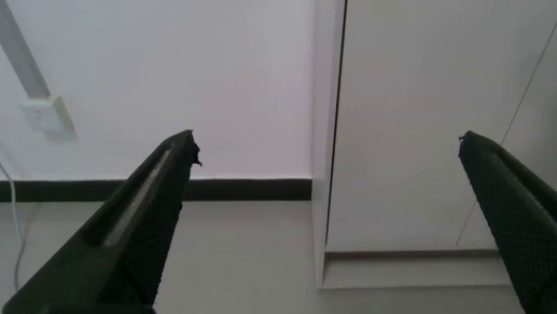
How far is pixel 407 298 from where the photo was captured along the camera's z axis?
0.613m

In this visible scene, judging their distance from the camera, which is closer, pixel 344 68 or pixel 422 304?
pixel 344 68

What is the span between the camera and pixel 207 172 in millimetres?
726

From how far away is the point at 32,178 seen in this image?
738mm

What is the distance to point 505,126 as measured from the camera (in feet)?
1.303

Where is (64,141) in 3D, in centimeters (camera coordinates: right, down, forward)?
(-40.4, -2.9, 68.6)

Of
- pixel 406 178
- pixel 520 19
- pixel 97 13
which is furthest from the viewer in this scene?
pixel 97 13

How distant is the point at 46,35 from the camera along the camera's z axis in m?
0.571

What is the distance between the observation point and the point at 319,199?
53.0cm

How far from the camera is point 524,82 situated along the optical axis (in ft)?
1.188

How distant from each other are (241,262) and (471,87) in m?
0.491

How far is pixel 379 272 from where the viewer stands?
62.6 centimetres

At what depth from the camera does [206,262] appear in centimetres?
66.7

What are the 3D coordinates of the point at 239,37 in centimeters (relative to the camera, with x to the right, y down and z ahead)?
(-6.1, -19.2, 56.6)

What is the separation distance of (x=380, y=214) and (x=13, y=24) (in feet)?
2.039

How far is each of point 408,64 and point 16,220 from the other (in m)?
0.794

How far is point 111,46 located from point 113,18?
0.046 meters

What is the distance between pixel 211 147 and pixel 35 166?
35.5 centimetres

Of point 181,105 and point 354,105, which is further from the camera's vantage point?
point 181,105

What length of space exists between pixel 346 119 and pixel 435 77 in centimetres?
10.4

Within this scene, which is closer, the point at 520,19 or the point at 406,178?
the point at 520,19

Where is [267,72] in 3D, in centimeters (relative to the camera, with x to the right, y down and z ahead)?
(-1.8, -14.3, 59.9)

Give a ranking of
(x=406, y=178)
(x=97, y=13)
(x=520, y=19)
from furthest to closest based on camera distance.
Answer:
(x=97, y=13)
(x=406, y=178)
(x=520, y=19)
